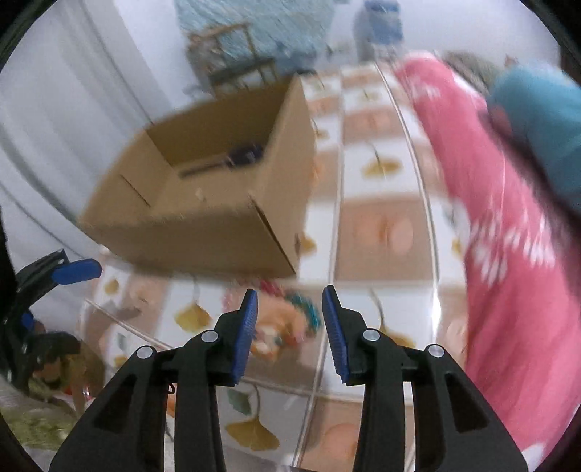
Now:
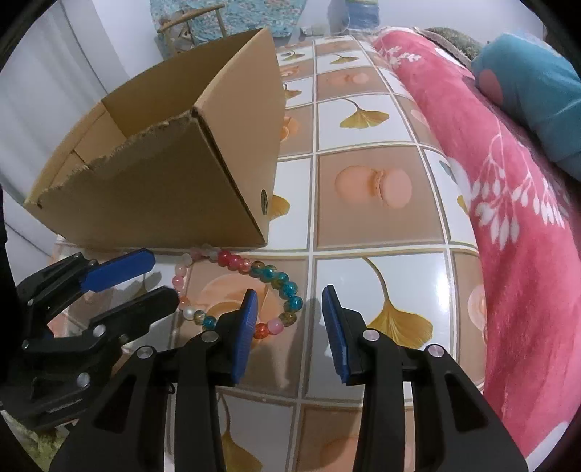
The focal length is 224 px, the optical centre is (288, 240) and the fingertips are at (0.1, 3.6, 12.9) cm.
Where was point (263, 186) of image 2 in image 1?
[296, 232]
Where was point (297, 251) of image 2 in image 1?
[320, 282]
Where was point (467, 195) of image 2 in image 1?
[465, 236]
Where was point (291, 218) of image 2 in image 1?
[316, 256]
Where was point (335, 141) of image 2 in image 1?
[356, 188]
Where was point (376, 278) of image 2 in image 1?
[376, 306]
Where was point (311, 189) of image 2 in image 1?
[333, 232]
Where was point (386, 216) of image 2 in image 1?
[390, 259]
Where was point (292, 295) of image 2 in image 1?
[314, 315]
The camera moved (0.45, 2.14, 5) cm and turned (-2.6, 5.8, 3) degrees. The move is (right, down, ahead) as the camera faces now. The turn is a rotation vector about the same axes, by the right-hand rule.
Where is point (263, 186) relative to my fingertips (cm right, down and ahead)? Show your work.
Same point in image 1: (296, 232)
Lens distortion: small
With the camera's turn undone = (296, 232) rotated by (2.6, -5.8, -3) degrees = (273, 222)
Disparity in y = 222 - 186 = 36 px
Pixels from centre = 222 - 240 = -18 px
Depth = (focal length * move down - pixels from centre * move ahead) / disparity = (224 * 2.14 - (-18) * 5) / 36 = (479.36 - (-90)) / 36 = 569.36 / 36 = 15.8 cm
Right of the camera = (x - centre x) * depth / focal length = (263 - 288) * 15.8 / 224 = -1.8 cm
Down from the camera = (y - centre y) * depth / focal length = (186 - 240) * 15.8 / 224 = -3.8 cm
Offset = (right, down, depth) - fingertips = (-1.8, -3.8, 15.8) - (0.1, 3.6, 12.9) = (-1.9, -7.4, 2.9) cm
Between the fingers? no
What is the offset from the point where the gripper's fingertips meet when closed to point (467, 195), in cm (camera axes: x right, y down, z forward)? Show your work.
Same point in image 1: (465, 236)
Lens distortion: large, but it has little effect on this depth
With the camera's turn undone = (465, 236) rotated by (2.6, -5.8, -3) degrees = (431, 218)
Disparity in x = 431 - 467 = -36 px
Pixels from centre = 431 - 288 = 143 px
Depth = (focal length * move right - pixels from centre * move ahead) / disparity = (224 * 0.45 - 143 * 5) / (-36) = (100.8 - 715) / (-36) = -614.2 / (-36) = 17.1 cm
Right of the camera ~ 18.3 cm
Down from the camera ~ -4.5 cm
Offset = (right, down, depth) - fingertips = (18.3, -4.5, 17.1) - (0.1, 3.6, 12.9) = (18.2, -8.1, 4.2) cm
Between the fingers? no
